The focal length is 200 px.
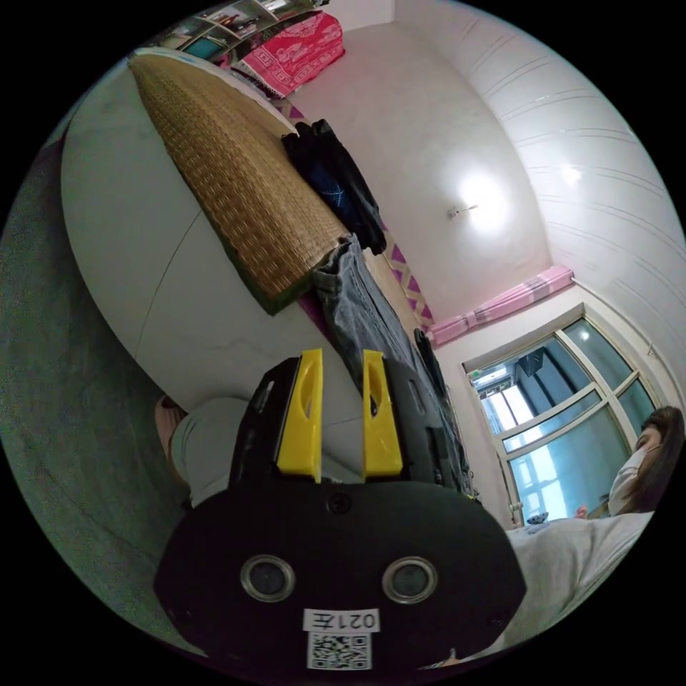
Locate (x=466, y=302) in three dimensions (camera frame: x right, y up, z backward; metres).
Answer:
(1.402, 0.554, -2.099)

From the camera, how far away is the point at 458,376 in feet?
5.876

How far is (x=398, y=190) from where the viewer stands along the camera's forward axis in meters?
1.576

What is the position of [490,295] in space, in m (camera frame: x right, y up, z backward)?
(1.683, 0.638, -1.981)

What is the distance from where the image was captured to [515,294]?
5.713ft

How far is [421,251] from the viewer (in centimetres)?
190.2

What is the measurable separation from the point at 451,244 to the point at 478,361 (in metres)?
1.247

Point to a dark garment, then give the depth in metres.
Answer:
(336, 178), 0.395 metres

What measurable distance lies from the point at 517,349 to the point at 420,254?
1438 millimetres

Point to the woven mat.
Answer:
(236, 186)

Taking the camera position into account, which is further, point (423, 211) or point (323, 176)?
point (423, 211)

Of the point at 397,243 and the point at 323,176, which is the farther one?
the point at 397,243

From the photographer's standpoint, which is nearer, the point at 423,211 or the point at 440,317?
the point at 423,211

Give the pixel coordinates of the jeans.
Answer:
[361,314]

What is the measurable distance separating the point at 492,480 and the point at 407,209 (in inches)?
97.01

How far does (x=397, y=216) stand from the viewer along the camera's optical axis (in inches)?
68.54

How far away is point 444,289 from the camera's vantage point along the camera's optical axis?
6.821ft

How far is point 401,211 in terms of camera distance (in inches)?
67.02

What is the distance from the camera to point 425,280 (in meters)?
2.071

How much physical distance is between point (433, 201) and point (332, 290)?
2.120m
